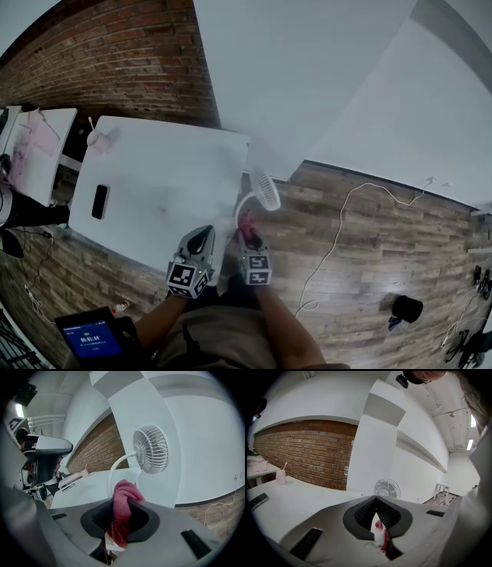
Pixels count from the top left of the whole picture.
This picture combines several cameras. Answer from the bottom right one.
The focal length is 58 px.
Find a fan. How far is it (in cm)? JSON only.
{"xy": [387, 488], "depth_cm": 26.0}
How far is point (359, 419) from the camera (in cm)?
47.1
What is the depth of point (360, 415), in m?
0.466
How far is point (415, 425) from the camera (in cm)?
67.7
